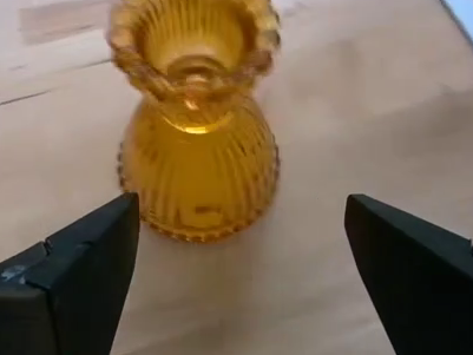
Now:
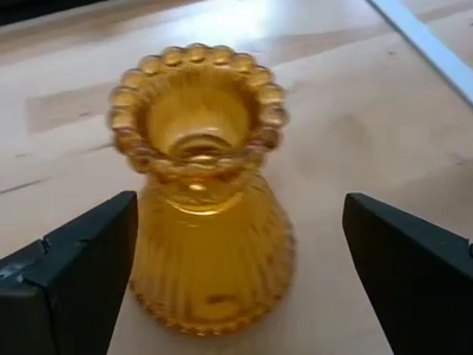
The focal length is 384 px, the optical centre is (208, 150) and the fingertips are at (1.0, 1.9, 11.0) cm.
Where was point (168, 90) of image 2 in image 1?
[166, 10]
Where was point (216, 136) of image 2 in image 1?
[211, 58]
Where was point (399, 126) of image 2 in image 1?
[394, 55]
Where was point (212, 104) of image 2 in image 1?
[209, 26]
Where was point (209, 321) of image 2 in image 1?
[196, 228]
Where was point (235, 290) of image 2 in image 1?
[221, 202]
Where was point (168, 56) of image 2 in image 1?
out of view
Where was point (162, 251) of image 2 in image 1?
[155, 165]
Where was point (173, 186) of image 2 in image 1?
[169, 104]
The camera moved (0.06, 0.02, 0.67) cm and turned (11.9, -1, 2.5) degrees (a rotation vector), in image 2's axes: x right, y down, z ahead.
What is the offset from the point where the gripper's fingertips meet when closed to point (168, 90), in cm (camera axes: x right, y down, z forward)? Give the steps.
Same point in image 1: (166, 10)
Lens distortion: small
Corrected for the turn = (166, 10) rotated by (-11.9, 1, -2.5) degrees = (171, 97)
Shift in y = 97 − 90 = 7 px, too small to triangulate
Depth by eye ≈ 9.3 cm
Right of the camera = (x − centre x) × depth ÷ focal length = (168 − 208) × 9.3 ÷ 384 = -1.0 cm
Down from the camera = (y − centre y) × depth ÷ focal length = (90 − 150) × 9.3 ÷ 384 = -1.5 cm
From the fingertips = (right, down, depth) − fingertips = (-1.0, -1.5, 9.3) − (1.0, 1.9, 11.0) = (-2.0, -3.4, -1.7) cm
Between the fingers? no
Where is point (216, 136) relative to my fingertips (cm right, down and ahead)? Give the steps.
Same point in image 1: (211, 58)
Lens distortion: small
Corrected for the turn = (211, 58) rotated by (-11.9, 1, -2.5) degrees = (215, 139)
Shift in y = 139 − 136 = 3 px, too small to triangulate
Depth by eye ≈ 10.1 cm
Right of the camera = (x − centre x) × depth ÷ focal length = (216 − 208) × 10.1 ÷ 384 = 0.2 cm
Down from the camera = (y − centre y) × depth ÷ focal length = (136 − 150) × 10.1 ÷ 384 = -0.4 cm
From the fingertips = (right, down, depth) − fingertips = (0.2, -0.4, 10.1) − (1.0, 1.9, 11.0) = (-0.8, -2.3, -0.9) cm
Between the fingers? no
